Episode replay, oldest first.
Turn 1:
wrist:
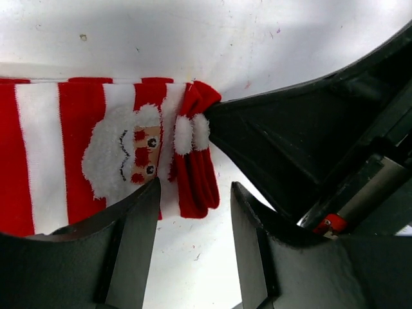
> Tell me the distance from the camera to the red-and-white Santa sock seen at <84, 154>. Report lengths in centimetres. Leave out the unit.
12.0
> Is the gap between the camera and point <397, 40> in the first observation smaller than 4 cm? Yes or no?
no
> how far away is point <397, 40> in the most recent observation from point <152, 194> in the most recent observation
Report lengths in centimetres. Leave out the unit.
11.5
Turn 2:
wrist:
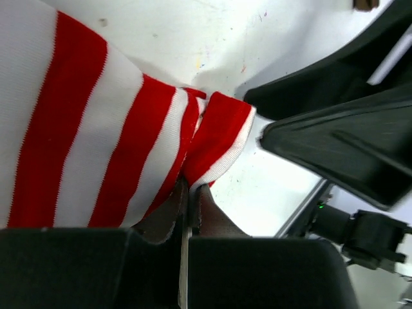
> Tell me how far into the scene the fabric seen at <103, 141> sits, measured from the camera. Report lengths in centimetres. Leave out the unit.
10.8
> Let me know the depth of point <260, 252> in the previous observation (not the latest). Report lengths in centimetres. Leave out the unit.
6.7
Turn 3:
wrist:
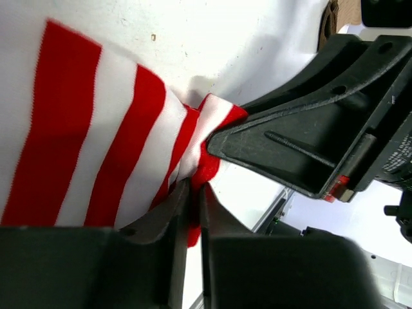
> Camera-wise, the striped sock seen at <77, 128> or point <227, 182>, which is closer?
striped sock seen at <77, 128>
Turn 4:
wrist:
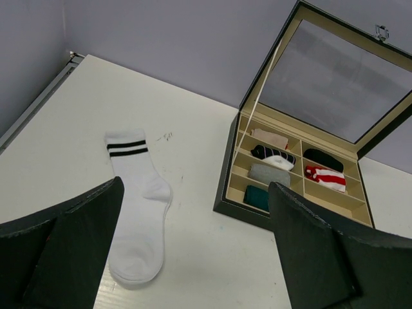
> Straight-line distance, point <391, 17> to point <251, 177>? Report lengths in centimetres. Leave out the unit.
39.9
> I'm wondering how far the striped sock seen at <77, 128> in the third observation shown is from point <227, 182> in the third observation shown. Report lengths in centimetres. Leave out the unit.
17.4
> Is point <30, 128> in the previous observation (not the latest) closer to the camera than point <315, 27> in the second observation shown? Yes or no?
yes
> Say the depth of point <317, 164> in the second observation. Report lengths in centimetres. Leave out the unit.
13.4
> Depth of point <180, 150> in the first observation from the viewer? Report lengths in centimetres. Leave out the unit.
14.4
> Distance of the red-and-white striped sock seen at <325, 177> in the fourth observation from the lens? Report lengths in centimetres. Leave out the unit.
55.3
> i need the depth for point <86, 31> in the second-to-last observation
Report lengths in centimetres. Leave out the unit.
8.3
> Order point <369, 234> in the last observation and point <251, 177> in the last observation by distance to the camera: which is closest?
point <369, 234> in the last observation
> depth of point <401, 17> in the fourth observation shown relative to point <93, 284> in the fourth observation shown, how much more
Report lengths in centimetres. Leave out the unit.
35.4
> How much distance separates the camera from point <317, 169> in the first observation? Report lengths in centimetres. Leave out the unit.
11.0
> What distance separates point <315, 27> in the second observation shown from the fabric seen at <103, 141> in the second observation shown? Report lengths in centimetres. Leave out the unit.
23.8
